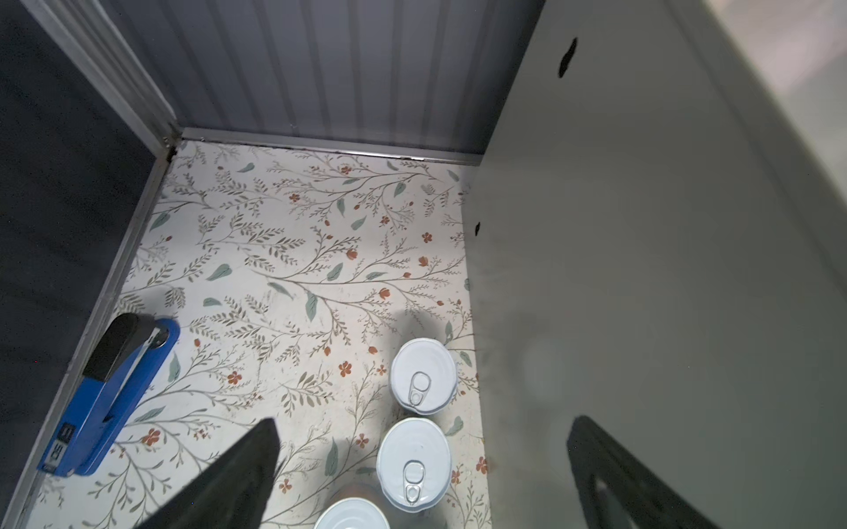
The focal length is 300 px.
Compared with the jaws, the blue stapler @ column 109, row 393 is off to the left.
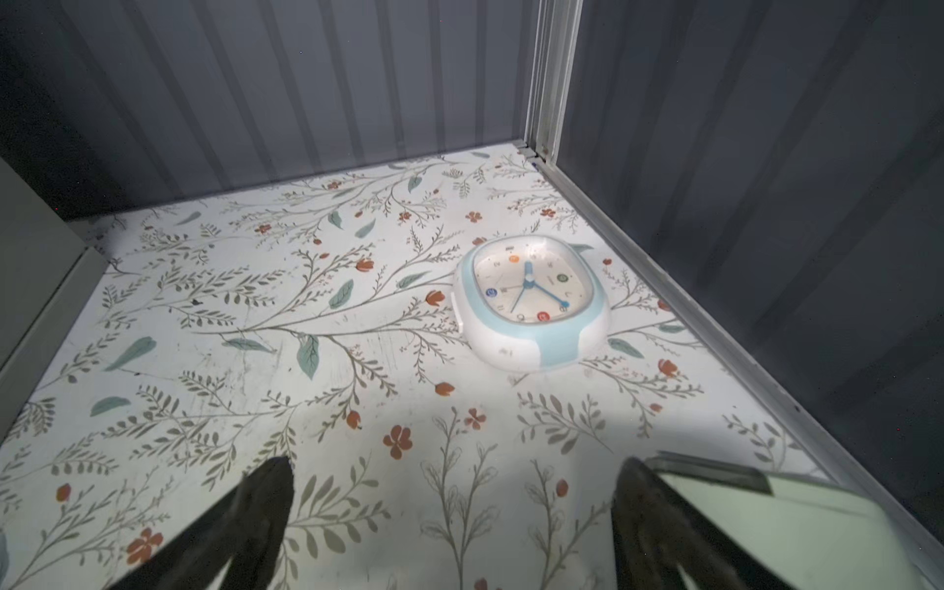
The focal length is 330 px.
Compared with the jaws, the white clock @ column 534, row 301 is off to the right.
